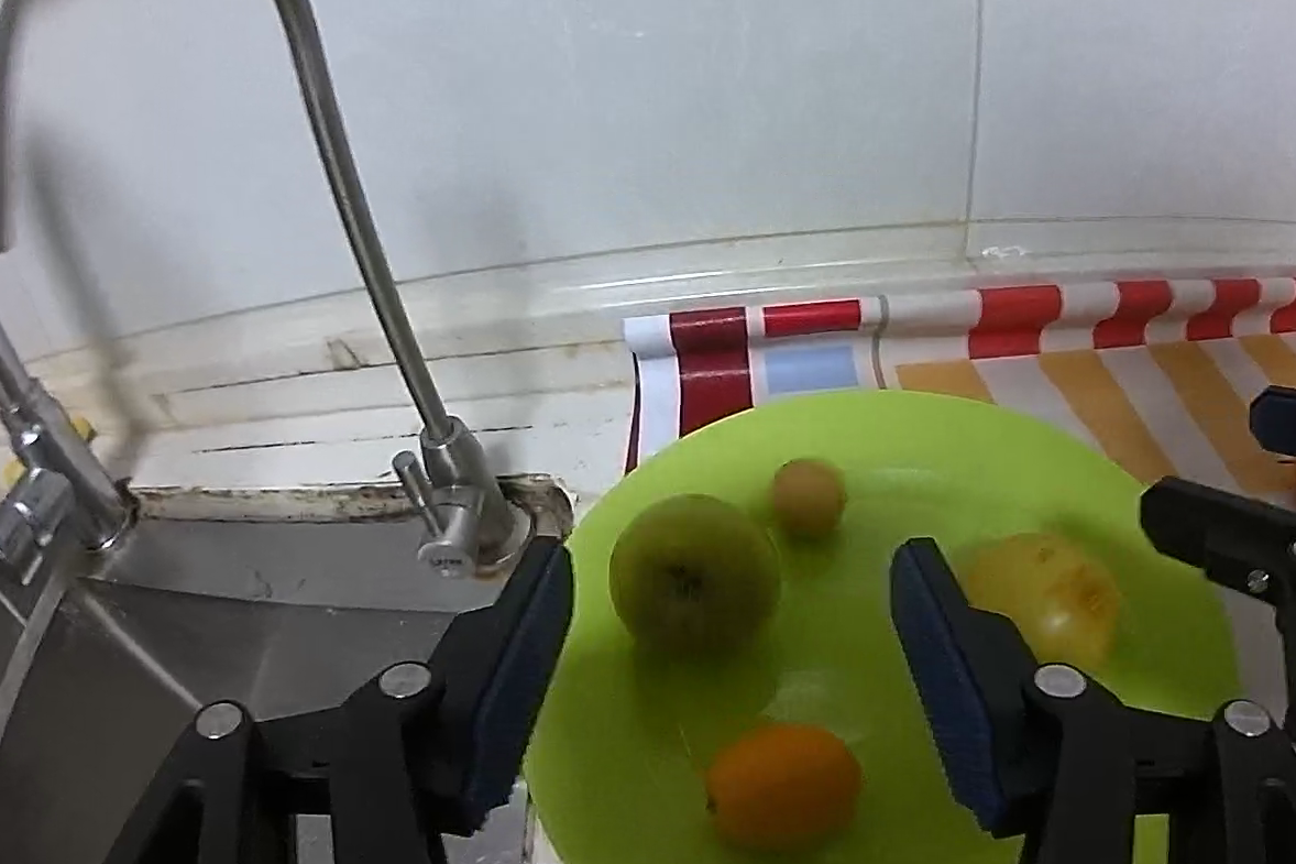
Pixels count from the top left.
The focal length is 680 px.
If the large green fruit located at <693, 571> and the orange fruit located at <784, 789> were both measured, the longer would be the large green fruit.
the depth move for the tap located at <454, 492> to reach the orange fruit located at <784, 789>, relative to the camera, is closer
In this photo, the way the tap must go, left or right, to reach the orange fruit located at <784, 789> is right.
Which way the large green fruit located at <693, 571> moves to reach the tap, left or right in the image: left.
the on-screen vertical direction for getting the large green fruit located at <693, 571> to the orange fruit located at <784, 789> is down
